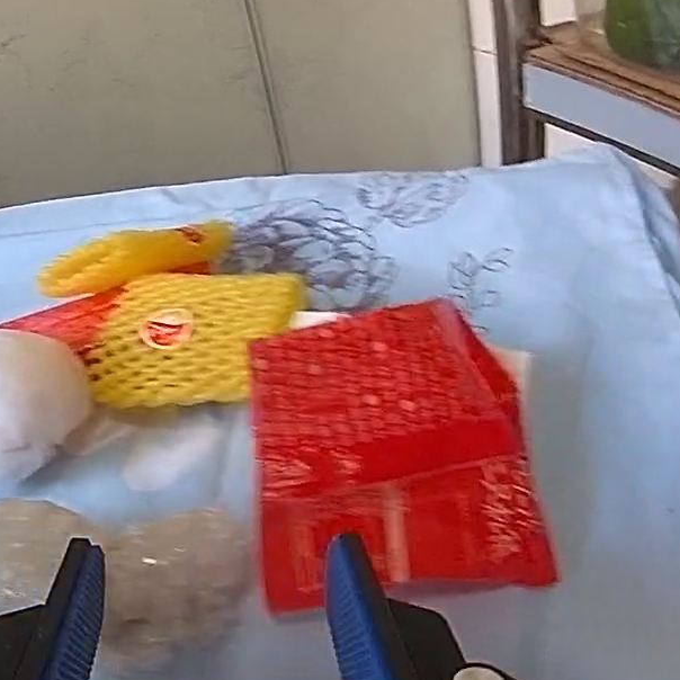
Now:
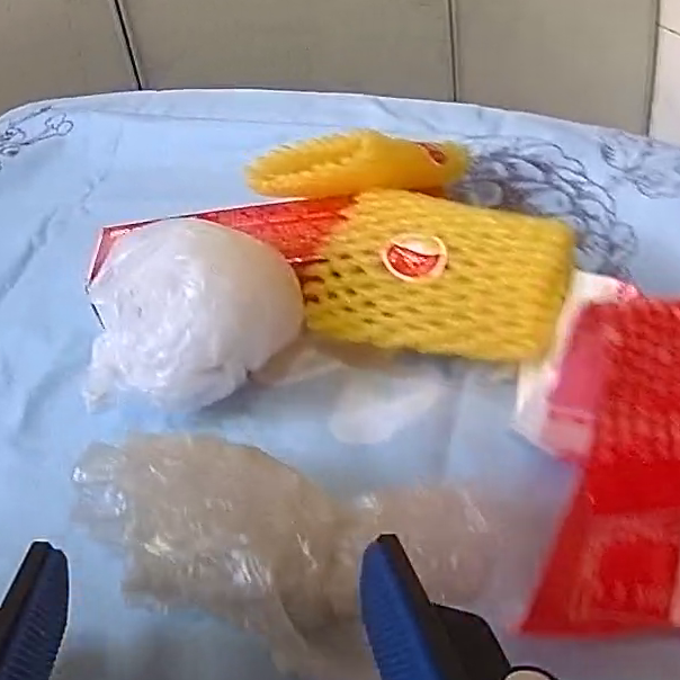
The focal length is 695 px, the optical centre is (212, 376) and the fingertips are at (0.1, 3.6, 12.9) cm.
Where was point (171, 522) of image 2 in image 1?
out of view
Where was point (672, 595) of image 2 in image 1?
[388, 559]
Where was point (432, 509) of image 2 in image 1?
[183, 526]
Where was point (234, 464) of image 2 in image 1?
[30, 515]
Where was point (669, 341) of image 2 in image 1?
[318, 357]
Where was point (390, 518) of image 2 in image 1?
[150, 538]
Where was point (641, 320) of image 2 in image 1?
[286, 346]
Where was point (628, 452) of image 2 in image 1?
[294, 449]
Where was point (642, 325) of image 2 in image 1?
[287, 350]
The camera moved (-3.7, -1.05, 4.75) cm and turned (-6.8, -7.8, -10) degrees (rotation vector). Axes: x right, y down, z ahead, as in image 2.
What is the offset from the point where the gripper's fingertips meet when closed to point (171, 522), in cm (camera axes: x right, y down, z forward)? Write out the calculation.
In image 1: out of view, so can't triangulate
Depth: about 15.1 cm
Right of the camera = (x - centre x) * depth / focal length = (171 - 212) * 15.1 / 695 = -0.9 cm
Down from the camera = (y - centre y) * depth / focal length = (522 - 376) * 15.1 / 695 = 3.2 cm
From the fingertips = (right, down, depth) - fingertips = (-0.9, 3.2, 15.1) - (0.1, 3.6, 12.9) = (-1.0, -0.4, 2.2) cm
Would the fingertips close on that exact spot? no
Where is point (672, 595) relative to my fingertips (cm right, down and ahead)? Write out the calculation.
In image 1: (388, 559)
Lens distortion: too large to triangulate
Depth: about 11.9 cm
Right of the camera: about 9.8 cm
Down from the camera: about 4.7 cm
From the fingertips = (right, down, depth) - fingertips = (9.8, 4.7, 11.9) - (0.1, 3.6, 12.9) = (9.7, 1.1, -1.0) cm
Would the fingertips close on that exact spot? no
